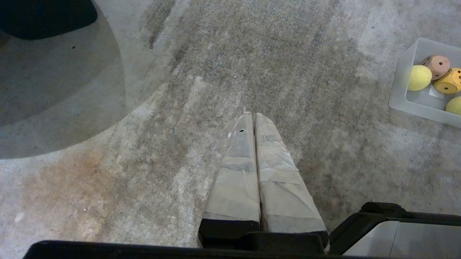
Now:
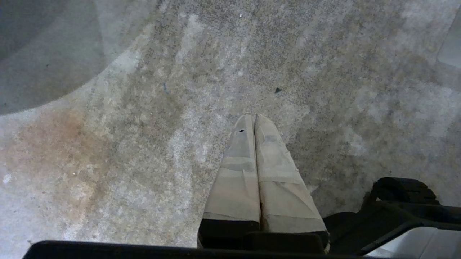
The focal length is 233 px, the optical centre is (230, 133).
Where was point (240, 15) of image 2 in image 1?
[235, 76]
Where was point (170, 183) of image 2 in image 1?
[173, 217]
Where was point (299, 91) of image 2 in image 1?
[284, 133]
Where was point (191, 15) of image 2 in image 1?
[197, 76]
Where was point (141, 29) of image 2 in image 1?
[157, 87]
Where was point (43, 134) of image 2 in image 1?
[63, 173]
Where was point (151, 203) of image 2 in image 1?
[154, 237]
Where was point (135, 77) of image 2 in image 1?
[149, 123]
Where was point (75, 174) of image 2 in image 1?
[85, 210]
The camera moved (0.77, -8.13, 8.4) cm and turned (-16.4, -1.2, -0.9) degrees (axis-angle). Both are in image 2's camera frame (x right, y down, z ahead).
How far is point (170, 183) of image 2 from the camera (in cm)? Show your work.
In image 1: (173, 217)
Lens distortion: small
Corrected for the turn = (173, 217) rotated by (16.4, 1.2, 0.9) degrees = (181, 146)
Shift in y = 146 - 183 = -37 px
Pixels from centre = 146 - 133 = 13 px
Depth = (focal length * move down - pixels from centre * move ahead) / shift = (233 * (-8.13) - 13 * 8.4) / (-37) = (-1894.29 - 109.2) / (-37) = -2003.49 / (-37) = 54.1 cm
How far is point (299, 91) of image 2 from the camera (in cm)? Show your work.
In image 1: (284, 133)
Lens distortion: small
Corrected for the turn = (284, 133) rotated by (16.4, 1.2, 0.9) degrees = (292, 65)
Shift in y = 65 - 91 = -26 px
Pixels from centre = 65 - 133 = -68 px
Depth = (focal length * move down - pixels from centre * move ahead) / shift = (233 * (-8.13) - (-68) * 8.4) / (-26) = (-1894.29 - (-571.2)) / (-26) = -1323.09 / (-26) = 50.9 cm
